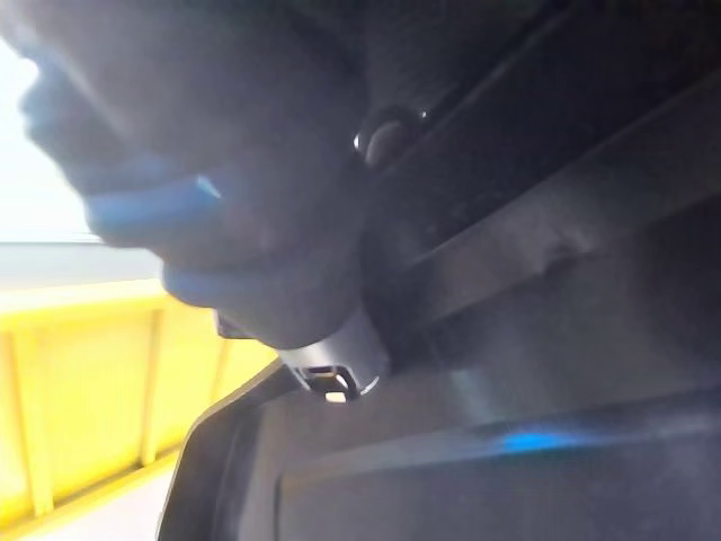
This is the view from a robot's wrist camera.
(1) I want the one farther from the camera, pixel (241, 502) or pixel (525, 179).
Solution: Pixel (241, 502)
(2) I want the one farther from the camera, pixel (584, 267) or pixel (653, 524).
Solution: Pixel (653, 524)
(3) Are the camera and pixel (409, 121) separated by more than 19 centimetres?
Solution: No
(4) what is distance of pixel (394, 472) to the camera
Round it.
Solution: 8 centimetres
(5) Camera distance of pixel (433, 338)? Round it.
Solution: 8 centimetres
